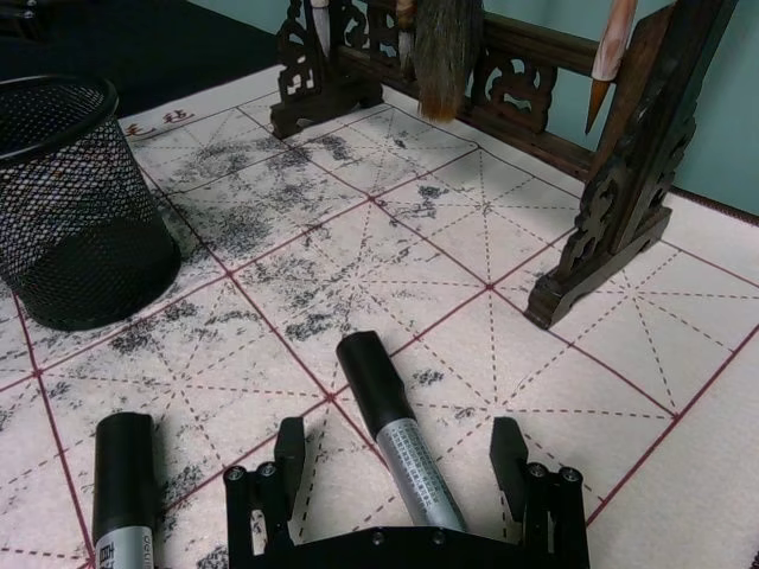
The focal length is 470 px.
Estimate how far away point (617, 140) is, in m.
0.182
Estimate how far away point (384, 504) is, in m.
0.171
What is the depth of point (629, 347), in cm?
21.2
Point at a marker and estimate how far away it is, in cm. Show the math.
Position in the image: (375, 382)
Opposite edges: (379, 445), (419, 427)
Size in pixels = sqrt((419 - 379)^2 + (445 - 427)^2) = 44 px
Physical size ≈ 1.6 cm
Distance = focal length * physical size / size in pixels = 470 * 1.6 / 44 = 17.1 cm
